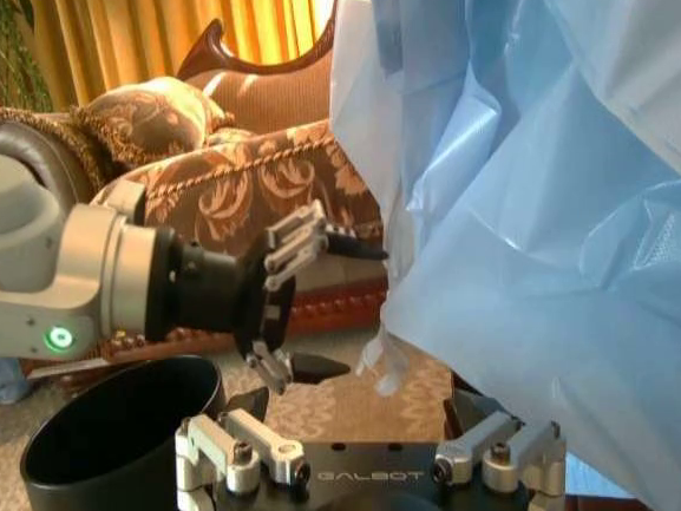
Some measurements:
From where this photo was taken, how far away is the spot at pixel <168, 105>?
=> 116.5 cm
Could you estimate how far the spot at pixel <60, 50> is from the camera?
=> 245.7 cm
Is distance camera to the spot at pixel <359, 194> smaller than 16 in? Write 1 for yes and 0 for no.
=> 0
